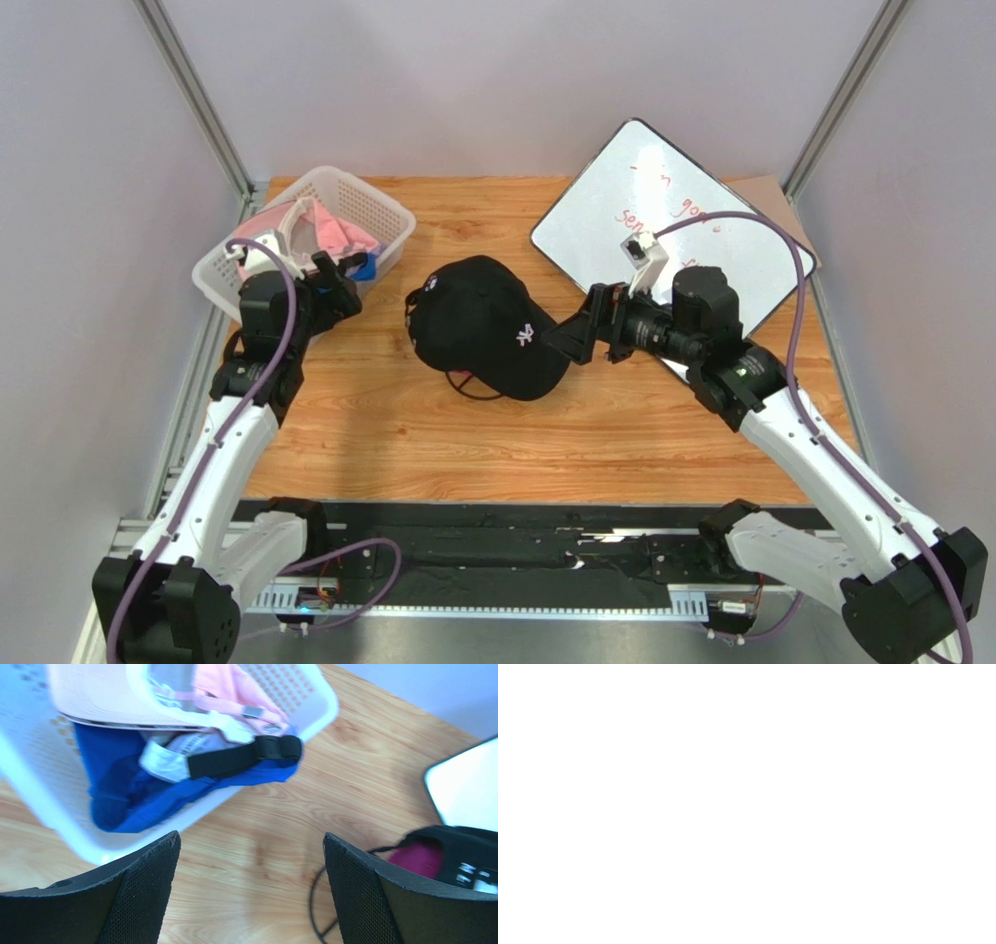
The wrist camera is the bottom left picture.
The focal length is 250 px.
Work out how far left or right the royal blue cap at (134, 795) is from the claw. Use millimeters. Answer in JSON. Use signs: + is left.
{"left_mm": 119}
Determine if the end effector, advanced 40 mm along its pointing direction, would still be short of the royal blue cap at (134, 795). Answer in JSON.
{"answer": true}
